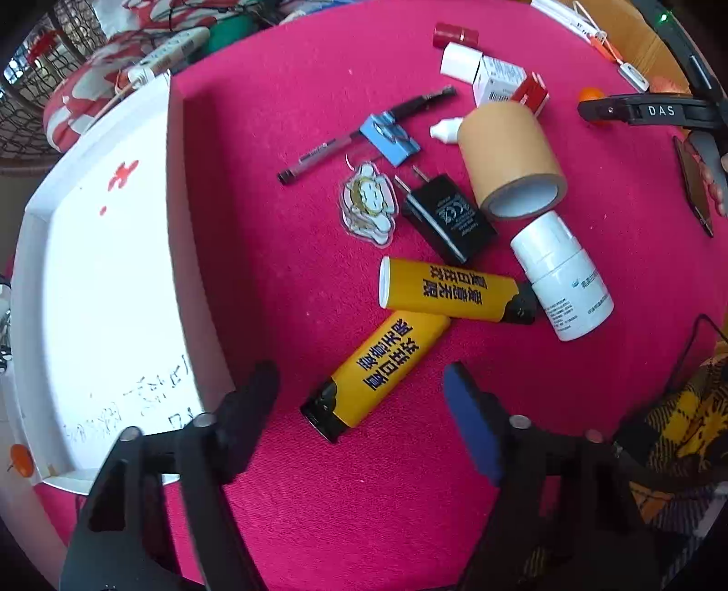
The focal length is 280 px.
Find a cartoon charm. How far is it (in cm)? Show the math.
Location: (369, 202)
Endpoints: (342, 188), (397, 215)
Span in pixels = sqrt((397 - 342)**2 + (215 - 188)**2) = 61 px
True span ~ 3.0 cm
Distance = focal length * true span / span in pixels = 280 * 3.0 / 61 = 13.8 cm
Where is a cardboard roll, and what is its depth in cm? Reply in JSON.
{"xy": [510, 157], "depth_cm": 10.0}
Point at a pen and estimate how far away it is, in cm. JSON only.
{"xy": [322, 153], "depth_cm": 14.7}
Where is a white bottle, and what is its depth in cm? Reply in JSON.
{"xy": [562, 282], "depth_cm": 10.1}
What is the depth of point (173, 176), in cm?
12.5
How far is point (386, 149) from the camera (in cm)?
14.4
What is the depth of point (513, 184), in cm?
10.2
